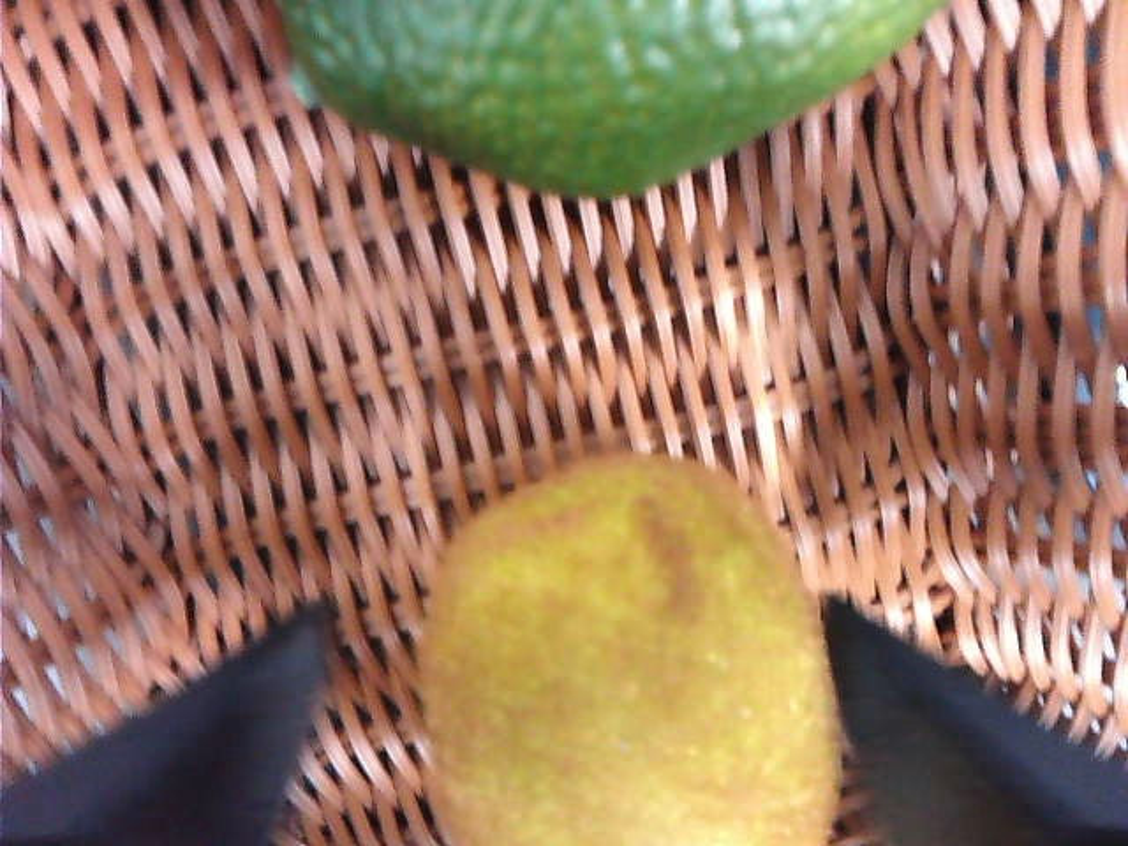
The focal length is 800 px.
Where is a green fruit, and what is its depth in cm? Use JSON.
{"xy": [624, 677], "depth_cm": 9.5}
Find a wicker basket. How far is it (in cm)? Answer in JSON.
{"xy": [295, 339], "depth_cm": 13.3}
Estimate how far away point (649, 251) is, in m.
0.130
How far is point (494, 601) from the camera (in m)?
0.098
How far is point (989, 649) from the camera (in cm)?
13.8
